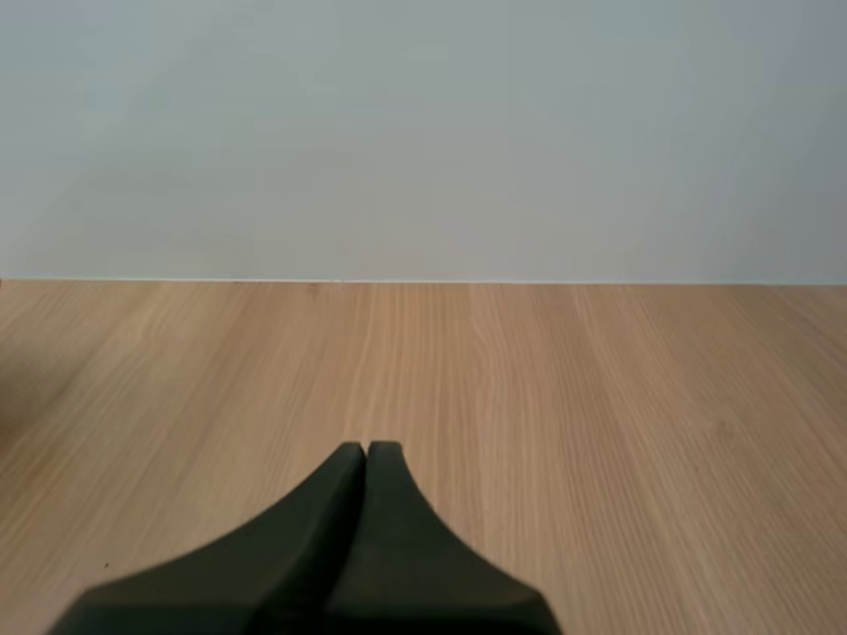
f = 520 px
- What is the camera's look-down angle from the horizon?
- 35 deg
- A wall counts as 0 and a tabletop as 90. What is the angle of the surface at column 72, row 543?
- 90 deg
